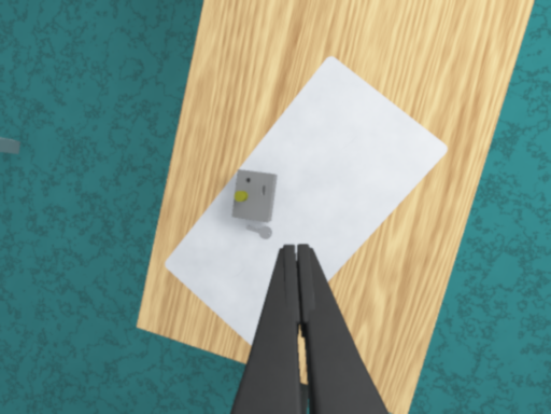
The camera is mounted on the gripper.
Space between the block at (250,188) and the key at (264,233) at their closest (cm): 1.1
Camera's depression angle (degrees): 81
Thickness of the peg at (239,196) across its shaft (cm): 1.8
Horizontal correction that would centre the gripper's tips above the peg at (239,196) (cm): 11.3
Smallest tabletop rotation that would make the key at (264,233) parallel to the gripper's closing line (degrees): 16
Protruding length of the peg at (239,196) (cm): 2.1
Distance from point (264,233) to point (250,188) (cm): 8.5
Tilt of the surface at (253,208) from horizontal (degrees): 0
